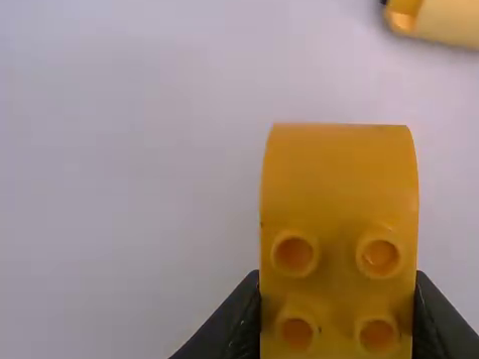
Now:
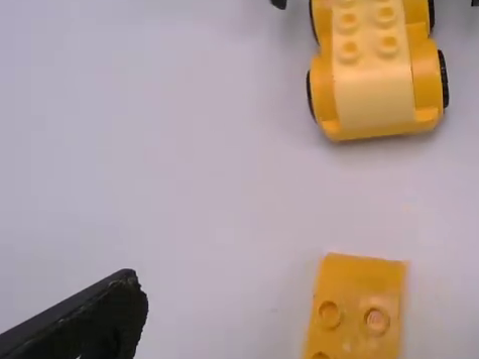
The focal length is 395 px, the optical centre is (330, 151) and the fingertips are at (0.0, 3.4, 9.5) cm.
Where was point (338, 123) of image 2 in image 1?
[413, 23]
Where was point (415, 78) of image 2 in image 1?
out of view
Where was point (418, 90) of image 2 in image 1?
out of view
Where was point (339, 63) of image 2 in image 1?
out of view
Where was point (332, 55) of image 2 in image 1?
out of view
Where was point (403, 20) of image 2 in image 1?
out of view
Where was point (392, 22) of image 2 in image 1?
out of view
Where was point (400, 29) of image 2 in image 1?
out of view
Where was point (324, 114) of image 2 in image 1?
[400, 6]
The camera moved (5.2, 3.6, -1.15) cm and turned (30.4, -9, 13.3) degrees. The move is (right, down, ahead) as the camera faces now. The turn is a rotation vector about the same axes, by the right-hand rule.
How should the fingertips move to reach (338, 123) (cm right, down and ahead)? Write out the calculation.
Match in image 1: (413, 23)
Lens distortion: small
Without the rotation = (413, 23) rotated by (-30.4, 9, -13.3) degrees = (469, 213)
Parallax in x = 469 - 338 = 131 px
Pixels from centre = 469 - 330 = 139 px
Depth = (focal length × move right - pixels from centre × move ahead) / parallax = (395 × 5.2 - 139 × (-1.15)) / 131 = (2054 - (-159.85)) / 131 = 2213.85 / 131 = 16.9 cm
Right of the camera = (x - centre x) × depth / focal length = (338 - 330) × 16.9 / 395 = 0.3 cm
Down from the camera = (y - centre y) × depth / focal length = (123 - 151) × 16.9 / 395 = -1.2 cm
From the fingertips = (right, down, depth) - fingertips = (0.3, -1.2, 16.9) - (0.0, 3.4, 9.5) = (0.3, -4.6, 7.4) cm
Would closing now pinch that exact spot? no
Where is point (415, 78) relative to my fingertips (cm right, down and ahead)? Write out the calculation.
Match in image 1: out of view, so can't triangulate
Depth by eye ≈ 15.7 cm
Right of the camera = (x - centre x) × depth / focal length = (415 - 330) × 15.7 / 395 = 3.4 cm
Down from the camera = (y - centre y) × depth / focal length = (78 - 151) × 15.7 / 395 = -2.9 cm
From the fingertips = (right, down, depth) - fingertips = (3.4, -2.9, 15.7) - (0.0, 3.4, 9.5) = (3.4, -6.3, 6.2) cm
Would closing now pinch that exact spot? no
